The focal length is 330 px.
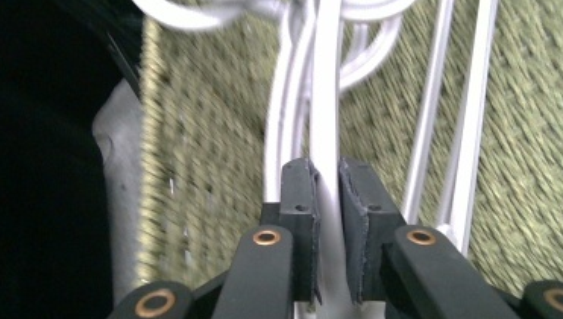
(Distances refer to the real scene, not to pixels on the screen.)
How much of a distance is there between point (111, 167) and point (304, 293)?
134.5 centimetres

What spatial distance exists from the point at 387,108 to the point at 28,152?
104.2cm

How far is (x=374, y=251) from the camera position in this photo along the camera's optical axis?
0.253 feet

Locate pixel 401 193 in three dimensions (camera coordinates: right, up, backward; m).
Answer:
(0.073, -0.021, -0.197)

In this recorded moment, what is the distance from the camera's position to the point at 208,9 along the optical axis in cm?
16.6

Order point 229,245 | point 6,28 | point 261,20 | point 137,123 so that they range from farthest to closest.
point 137,123
point 6,28
point 261,20
point 229,245

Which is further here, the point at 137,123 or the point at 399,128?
the point at 137,123

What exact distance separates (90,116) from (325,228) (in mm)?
1336

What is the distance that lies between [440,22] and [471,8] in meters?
0.022

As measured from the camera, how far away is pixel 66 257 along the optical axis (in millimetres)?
894

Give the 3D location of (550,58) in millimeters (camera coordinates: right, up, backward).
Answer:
(156, 59, -187)

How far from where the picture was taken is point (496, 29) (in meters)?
0.207

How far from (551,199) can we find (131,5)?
4.121ft

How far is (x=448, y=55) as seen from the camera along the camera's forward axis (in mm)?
215

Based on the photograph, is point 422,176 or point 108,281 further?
point 108,281

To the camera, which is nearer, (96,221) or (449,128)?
(449,128)

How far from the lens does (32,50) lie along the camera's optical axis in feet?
3.212

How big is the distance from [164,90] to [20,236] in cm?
89.9

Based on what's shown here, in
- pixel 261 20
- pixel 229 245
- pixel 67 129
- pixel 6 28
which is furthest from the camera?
pixel 67 129

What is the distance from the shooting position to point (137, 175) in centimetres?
118.9

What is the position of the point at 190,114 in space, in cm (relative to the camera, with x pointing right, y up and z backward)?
(-4.5, 2.2, -16.5)

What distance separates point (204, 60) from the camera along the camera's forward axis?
205 millimetres

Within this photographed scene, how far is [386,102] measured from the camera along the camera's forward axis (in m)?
0.223
